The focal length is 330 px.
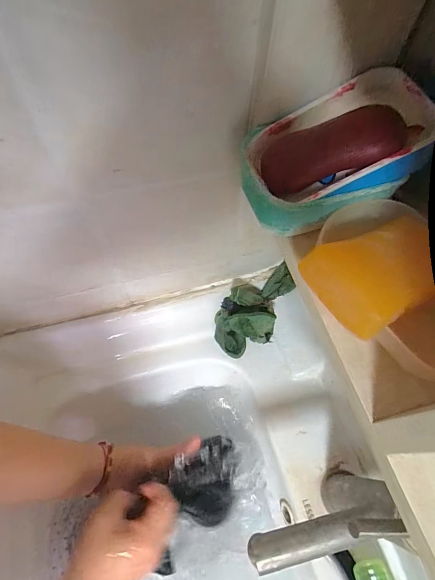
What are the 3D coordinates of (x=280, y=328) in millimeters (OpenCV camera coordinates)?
(93, 56, 482)

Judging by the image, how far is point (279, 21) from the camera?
199 mm

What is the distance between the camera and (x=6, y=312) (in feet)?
1.304

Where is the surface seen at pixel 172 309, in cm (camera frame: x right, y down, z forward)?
(-6.5, 2.8, 47.3)

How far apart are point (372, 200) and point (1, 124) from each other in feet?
0.830

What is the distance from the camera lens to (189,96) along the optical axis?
24.2cm

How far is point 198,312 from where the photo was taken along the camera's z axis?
1.566ft

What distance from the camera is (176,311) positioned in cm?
47.5

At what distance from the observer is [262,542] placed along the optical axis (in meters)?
0.259

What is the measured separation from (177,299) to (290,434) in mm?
236

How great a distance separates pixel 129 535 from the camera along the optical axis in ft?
1.012

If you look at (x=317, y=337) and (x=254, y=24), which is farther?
(x=317, y=337)

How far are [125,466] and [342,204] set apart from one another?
1.238ft

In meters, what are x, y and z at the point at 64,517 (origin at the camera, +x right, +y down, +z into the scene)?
(-0.187, 0.277, 0.398)

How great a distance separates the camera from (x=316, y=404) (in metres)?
0.435

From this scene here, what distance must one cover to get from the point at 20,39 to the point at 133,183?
0.127 metres

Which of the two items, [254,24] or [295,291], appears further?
[295,291]

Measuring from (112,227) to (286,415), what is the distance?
0.321 meters

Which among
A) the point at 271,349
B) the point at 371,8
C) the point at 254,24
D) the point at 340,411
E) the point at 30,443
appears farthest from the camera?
the point at 271,349

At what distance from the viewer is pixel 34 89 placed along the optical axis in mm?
198

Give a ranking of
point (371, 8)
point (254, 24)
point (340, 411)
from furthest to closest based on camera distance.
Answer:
point (340, 411)
point (371, 8)
point (254, 24)

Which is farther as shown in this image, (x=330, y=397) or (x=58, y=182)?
(x=330, y=397)

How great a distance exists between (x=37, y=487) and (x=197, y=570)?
222 mm
